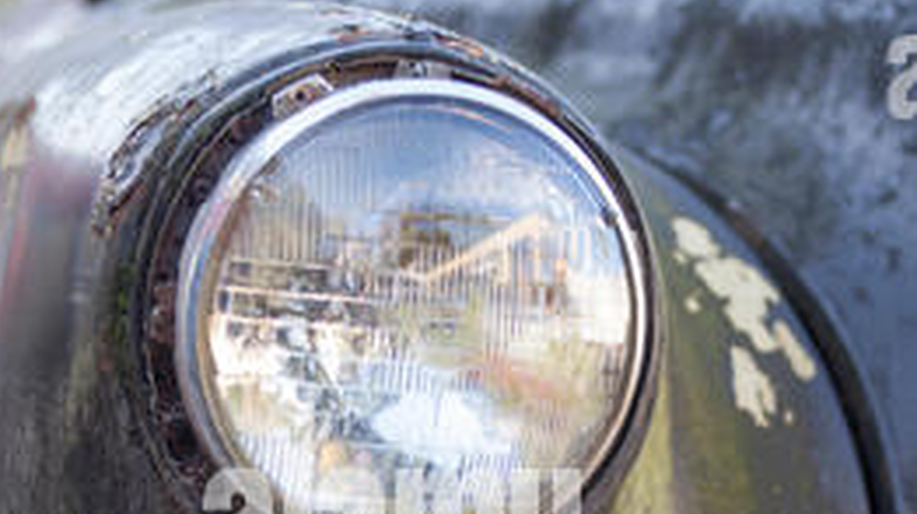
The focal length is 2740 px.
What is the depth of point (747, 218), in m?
1.259
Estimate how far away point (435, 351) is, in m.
1.038
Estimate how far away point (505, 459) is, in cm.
105.1
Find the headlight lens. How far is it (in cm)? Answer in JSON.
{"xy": [411, 298], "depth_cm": 103.4}
